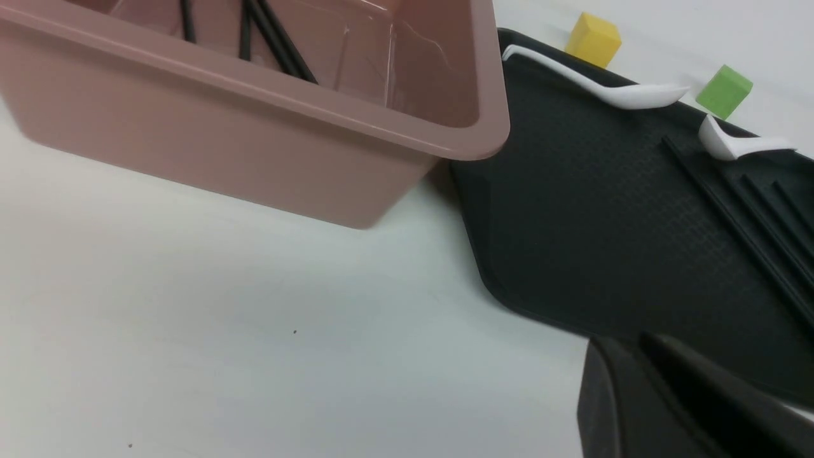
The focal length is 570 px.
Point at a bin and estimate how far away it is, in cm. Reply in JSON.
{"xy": [223, 153], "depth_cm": 24.1}
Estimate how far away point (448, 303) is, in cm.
28.1
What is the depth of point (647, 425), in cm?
8.7
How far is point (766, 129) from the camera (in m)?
0.60
